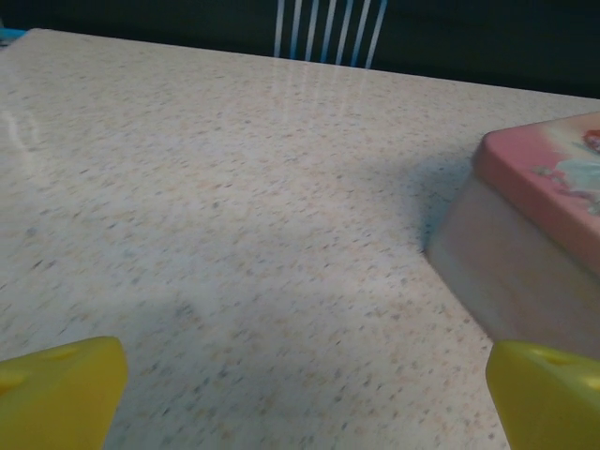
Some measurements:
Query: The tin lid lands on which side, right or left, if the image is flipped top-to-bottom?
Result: right
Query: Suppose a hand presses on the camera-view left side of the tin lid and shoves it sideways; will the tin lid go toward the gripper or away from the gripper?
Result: away from the gripper
